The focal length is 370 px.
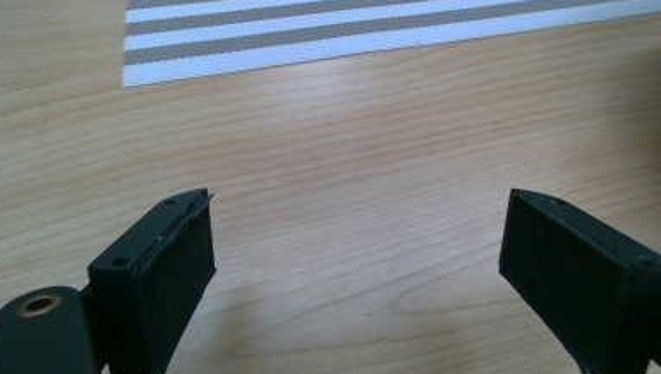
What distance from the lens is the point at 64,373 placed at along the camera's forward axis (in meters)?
0.046

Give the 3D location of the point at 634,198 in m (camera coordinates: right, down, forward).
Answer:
(0.119, 0.004, 0.147)

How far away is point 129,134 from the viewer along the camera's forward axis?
0.148 m

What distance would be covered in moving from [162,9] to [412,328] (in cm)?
19.4

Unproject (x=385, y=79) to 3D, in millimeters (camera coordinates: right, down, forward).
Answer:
(26, -50, 175)

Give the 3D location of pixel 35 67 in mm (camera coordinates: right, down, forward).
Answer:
(-133, -54, 164)

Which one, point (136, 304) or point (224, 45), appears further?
point (224, 45)

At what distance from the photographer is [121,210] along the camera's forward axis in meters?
0.131

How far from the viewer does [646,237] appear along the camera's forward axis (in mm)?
138

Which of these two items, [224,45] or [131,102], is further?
[224,45]

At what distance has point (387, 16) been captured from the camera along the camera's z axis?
0.663 ft

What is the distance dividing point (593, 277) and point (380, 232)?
2.81 inches

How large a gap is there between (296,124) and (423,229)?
0.220 ft

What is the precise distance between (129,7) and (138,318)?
0.620 ft

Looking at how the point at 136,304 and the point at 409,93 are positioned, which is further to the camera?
the point at 409,93

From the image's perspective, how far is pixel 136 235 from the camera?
7.0cm

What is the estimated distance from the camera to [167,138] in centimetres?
14.9

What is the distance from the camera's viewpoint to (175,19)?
0.620 ft

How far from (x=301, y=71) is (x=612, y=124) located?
0.467 feet

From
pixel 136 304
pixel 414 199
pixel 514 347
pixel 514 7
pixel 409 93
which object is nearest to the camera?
pixel 136 304

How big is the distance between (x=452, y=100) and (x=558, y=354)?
10.8 cm

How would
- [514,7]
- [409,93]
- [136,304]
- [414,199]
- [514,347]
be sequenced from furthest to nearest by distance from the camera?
1. [514,7]
2. [409,93]
3. [414,199]
4. [514,347]
5. [136,304]

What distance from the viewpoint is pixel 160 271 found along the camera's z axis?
67 mm
